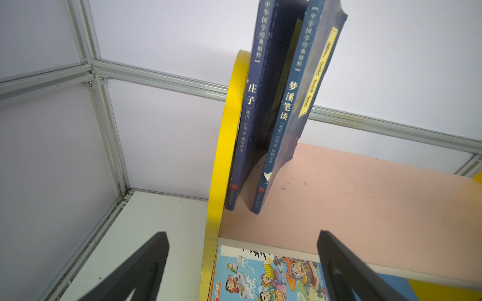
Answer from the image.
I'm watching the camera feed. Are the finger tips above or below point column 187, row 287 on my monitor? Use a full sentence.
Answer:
In the frame, the finger tips are above point column 187, row 287.
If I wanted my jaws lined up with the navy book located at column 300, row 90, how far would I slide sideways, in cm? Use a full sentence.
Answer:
Centering the tool tip on the navy book located at column 300, row 90 calls for a sideways translation of 4.1 centimeters to the right.
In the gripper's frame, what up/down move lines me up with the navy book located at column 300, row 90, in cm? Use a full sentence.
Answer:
The gripper's vertical error to the navy book located at column 300, row 90, expressed in its own frame, is 6.7 centimeters up.
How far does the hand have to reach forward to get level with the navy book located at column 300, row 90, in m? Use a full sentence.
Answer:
The navy book located at column 300, row 90 lies ahead of the gripper tips, along the gripper axis, by 0.059 meters.
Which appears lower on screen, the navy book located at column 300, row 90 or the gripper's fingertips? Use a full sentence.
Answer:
The gripper's fingertips are lower in the shot.
